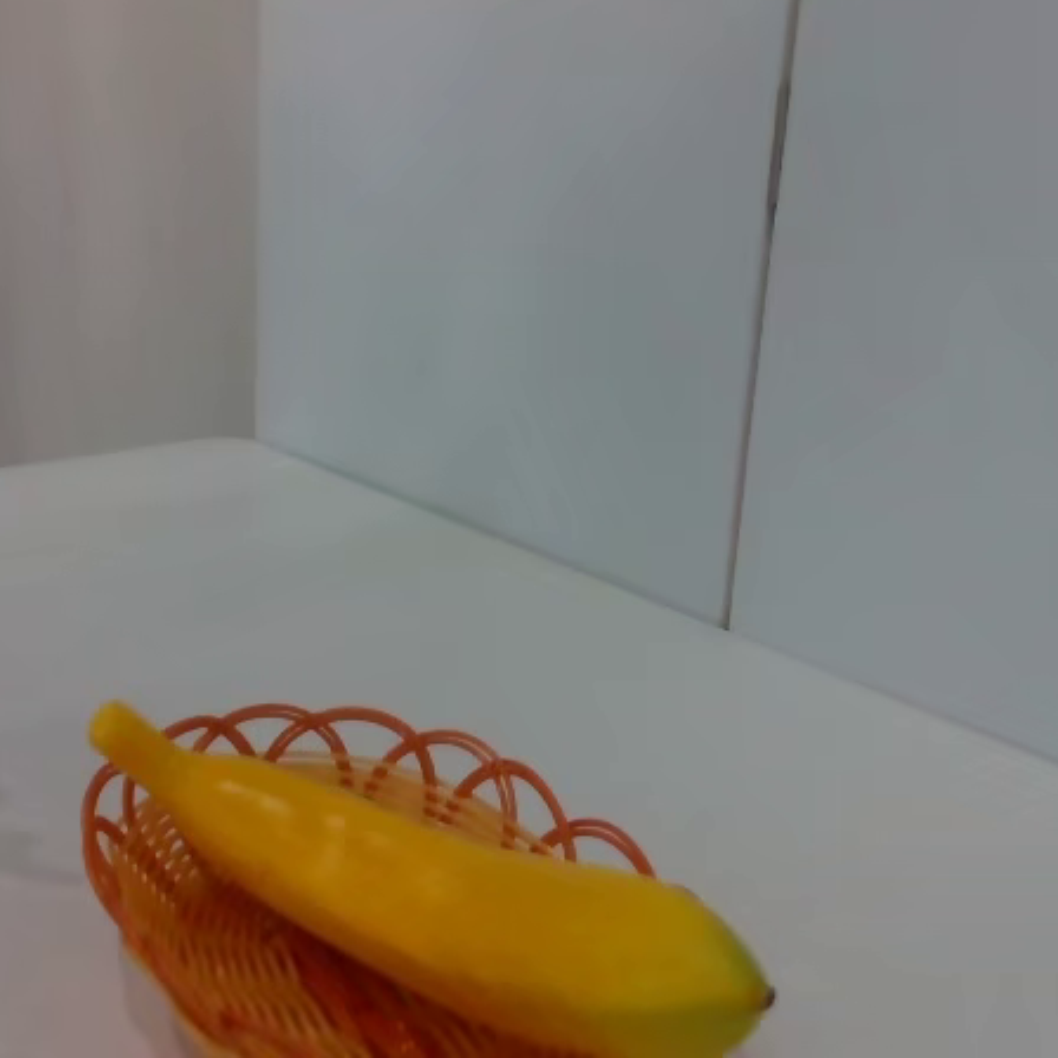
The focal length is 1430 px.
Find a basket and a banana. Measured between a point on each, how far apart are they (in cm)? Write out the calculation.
Basket: pixel (258, 988), depth ≈ 34.9 cm
Banana: pixel (558, 952), depth ≈ 30.0 cm
Difference in the image plane ≈ 7.0 cm
Depth difference = 34.9 − 30.0 = 4.9 cm
Straight-line distance = √(difference in the image plane² + depth difference²) = √(7.0² + 4.9²) = 8.5 cm
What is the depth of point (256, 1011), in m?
0.340
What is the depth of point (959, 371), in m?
0.498
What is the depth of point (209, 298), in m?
1.111
